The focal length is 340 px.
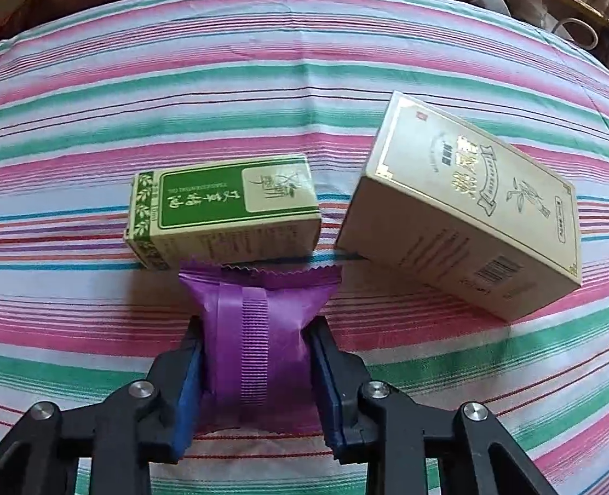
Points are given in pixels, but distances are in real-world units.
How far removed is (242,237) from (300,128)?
8.2cm

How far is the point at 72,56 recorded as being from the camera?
0.634 ft

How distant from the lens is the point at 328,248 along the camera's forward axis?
145mm

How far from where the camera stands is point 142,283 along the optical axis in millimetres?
130

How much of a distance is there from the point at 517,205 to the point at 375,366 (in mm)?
81

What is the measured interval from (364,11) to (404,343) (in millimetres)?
266

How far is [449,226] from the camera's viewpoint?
0.104m

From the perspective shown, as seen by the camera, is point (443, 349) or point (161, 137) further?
point (161, 137)

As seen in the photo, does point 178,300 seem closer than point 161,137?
Yes

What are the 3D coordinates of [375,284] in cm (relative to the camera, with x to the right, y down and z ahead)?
(3.0, 1.6, 14.0)

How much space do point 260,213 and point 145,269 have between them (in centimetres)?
5.9

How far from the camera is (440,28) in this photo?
241 millimetres

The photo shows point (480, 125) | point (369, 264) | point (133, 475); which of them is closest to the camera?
point (133, 475)

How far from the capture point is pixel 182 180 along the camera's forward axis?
12.0cm

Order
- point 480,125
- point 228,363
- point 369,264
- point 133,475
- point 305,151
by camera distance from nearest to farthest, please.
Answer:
point 133,475 < point 228,363 < point 369,264 < point 305,151 < point 480,125

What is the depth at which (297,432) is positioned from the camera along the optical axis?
105 millimetres

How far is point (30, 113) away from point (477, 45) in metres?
0.375

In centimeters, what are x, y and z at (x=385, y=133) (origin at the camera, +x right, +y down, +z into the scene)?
(2.9, -3.9, 11.2)

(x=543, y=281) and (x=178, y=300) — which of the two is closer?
(x=543, y=281)

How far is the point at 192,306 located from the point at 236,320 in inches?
1.58

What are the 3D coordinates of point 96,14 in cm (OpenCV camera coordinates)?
(-19.4, -23.0, 22.3)

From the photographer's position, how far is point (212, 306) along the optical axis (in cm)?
9.8

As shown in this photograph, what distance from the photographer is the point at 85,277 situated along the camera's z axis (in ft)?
0.418
